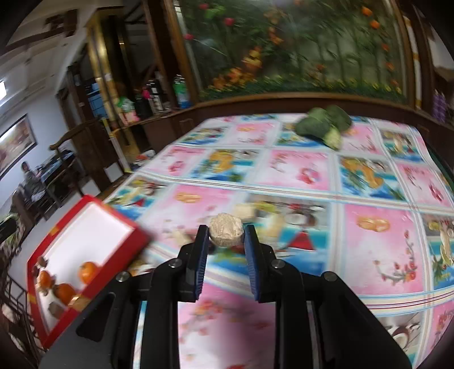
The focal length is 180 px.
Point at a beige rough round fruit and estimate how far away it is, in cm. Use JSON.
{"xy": [226, 230], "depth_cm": 12.0}
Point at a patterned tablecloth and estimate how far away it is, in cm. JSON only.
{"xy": [369, 241], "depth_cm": 14.6}
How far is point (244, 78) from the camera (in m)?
1.132
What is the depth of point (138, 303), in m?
0.061
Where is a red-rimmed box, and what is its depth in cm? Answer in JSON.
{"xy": [119, 255], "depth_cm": 17.7}
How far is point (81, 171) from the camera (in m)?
2.845
